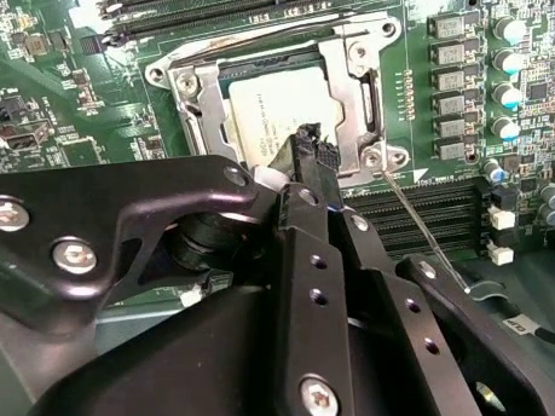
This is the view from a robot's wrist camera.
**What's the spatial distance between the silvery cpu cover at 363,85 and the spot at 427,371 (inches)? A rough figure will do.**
5 in.

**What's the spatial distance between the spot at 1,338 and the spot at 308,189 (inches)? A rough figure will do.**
3 in.

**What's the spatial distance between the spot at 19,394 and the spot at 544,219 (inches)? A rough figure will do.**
9 in.

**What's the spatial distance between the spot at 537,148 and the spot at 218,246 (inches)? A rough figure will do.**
6 in.

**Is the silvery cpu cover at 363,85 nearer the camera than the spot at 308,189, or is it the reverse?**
The spot at 308,189.

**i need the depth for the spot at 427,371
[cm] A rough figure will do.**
8 cm.

